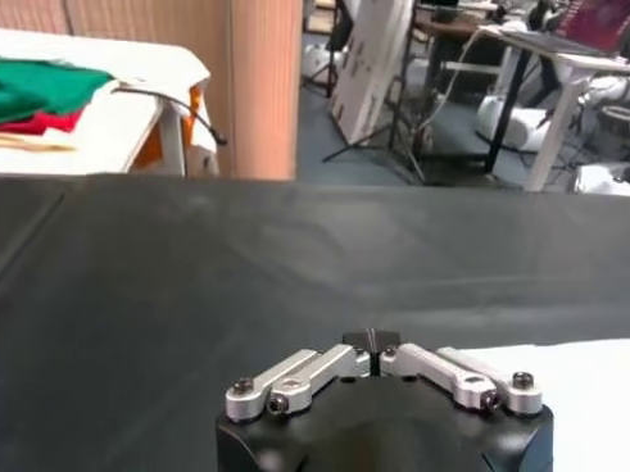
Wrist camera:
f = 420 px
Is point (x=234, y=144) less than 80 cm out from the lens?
no
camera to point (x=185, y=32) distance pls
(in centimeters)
150.6 cm
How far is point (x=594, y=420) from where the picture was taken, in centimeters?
24.1 cm
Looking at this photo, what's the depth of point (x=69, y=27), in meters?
1.333 m
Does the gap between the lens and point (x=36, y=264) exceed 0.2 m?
yes
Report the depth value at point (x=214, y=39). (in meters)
1.576 m
